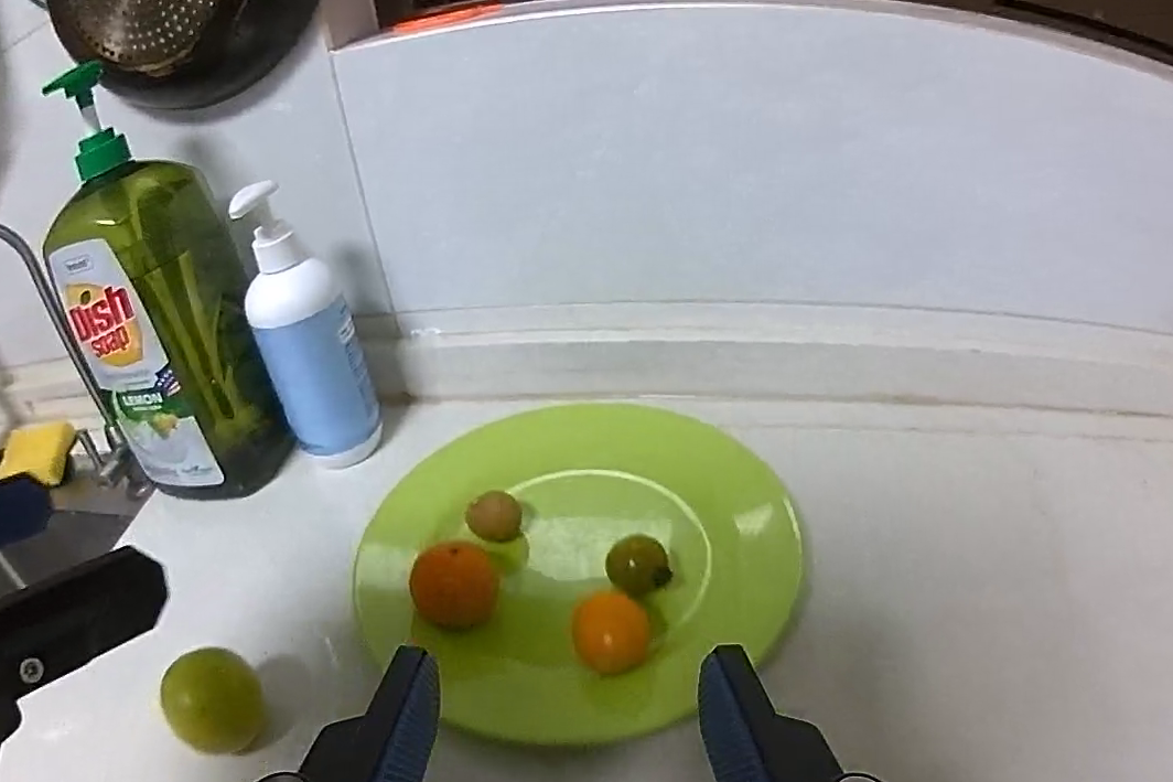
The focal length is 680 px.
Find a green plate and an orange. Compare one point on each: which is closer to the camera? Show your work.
Green plate: at (599, 473), depth ≈ 38.6 cm
Orange: at (451, 584), depth ≈ 29.6 cm
Comparison: 29.6 < 38.6
Closer: orange
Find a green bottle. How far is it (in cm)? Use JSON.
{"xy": [139, 255], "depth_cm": 30.4}
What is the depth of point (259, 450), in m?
0.412
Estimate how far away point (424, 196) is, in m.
0.390
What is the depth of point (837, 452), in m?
0.386
